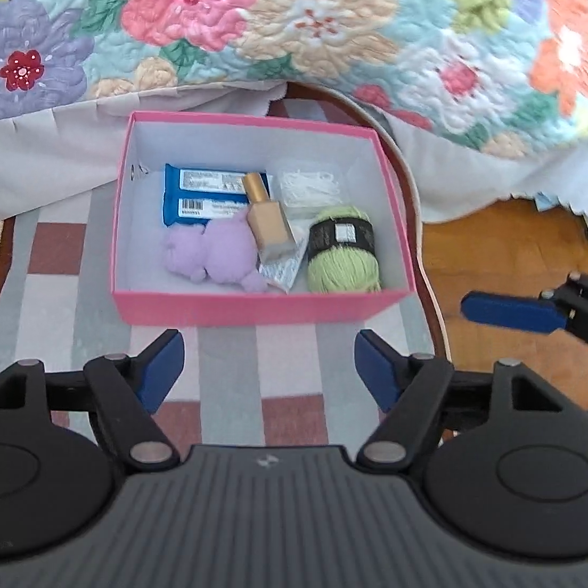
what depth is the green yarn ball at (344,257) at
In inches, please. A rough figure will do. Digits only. 16
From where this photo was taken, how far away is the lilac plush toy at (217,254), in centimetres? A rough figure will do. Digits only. 42
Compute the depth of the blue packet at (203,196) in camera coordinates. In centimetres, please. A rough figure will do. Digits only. 46
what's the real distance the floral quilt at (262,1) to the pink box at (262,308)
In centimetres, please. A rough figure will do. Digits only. 28
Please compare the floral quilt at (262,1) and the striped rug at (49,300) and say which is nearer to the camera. floral quilt
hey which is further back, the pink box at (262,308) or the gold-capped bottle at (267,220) gold-capped bottle
